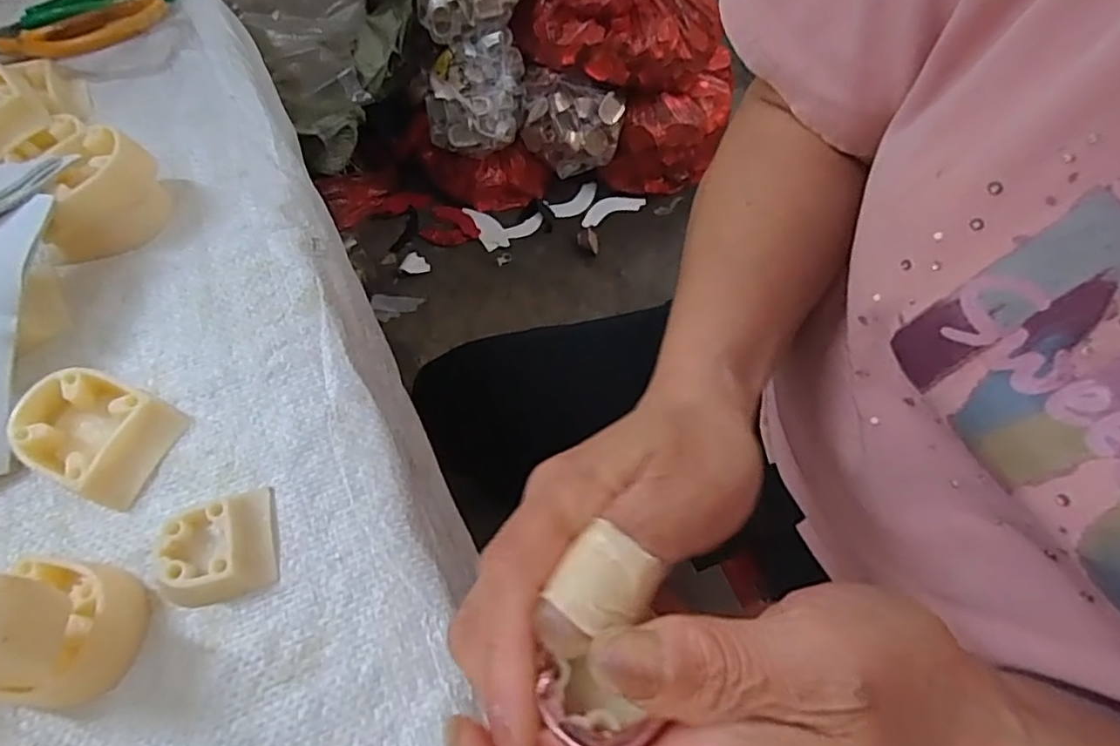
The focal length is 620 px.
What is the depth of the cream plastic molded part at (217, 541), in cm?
24.2
